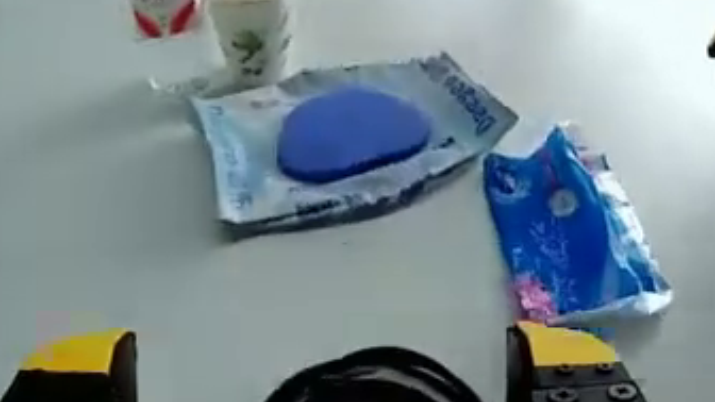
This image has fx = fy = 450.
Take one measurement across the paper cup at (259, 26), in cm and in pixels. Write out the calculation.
True span ≈ 6.0 cm
Endpoints: (213, 26), (292, 26)
Span in pixels = 292 - 213 = 79 px
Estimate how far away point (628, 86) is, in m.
0.376
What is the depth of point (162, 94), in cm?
35.8
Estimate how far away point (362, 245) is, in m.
0.254
